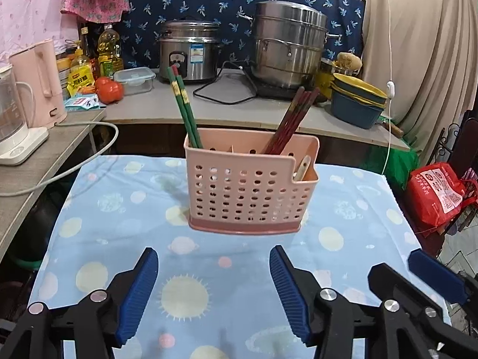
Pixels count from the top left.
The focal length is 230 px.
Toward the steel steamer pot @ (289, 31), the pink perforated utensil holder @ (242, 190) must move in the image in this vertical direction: up.
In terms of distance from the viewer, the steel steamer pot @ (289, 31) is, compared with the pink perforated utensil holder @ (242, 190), farther.
